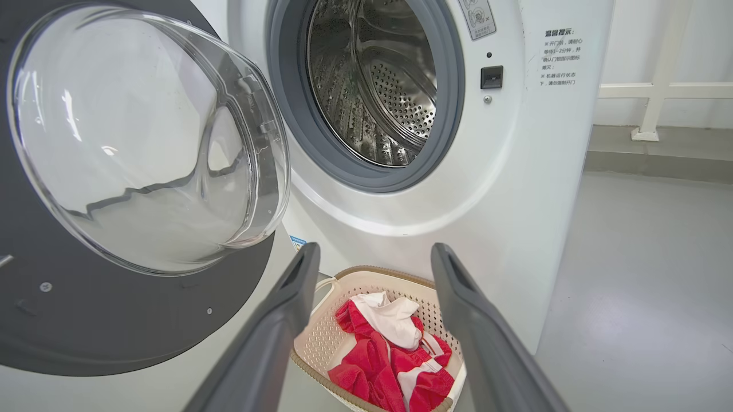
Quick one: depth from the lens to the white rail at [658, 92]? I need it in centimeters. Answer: 79.8 cm
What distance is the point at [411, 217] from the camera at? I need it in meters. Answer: 0.465 m
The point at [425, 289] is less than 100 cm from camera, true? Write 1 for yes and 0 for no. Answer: 1
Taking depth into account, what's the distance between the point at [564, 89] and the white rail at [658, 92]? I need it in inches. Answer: 36.2 in
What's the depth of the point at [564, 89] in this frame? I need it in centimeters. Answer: 24.6 cm
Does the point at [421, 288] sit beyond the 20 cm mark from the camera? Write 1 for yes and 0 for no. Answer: 1
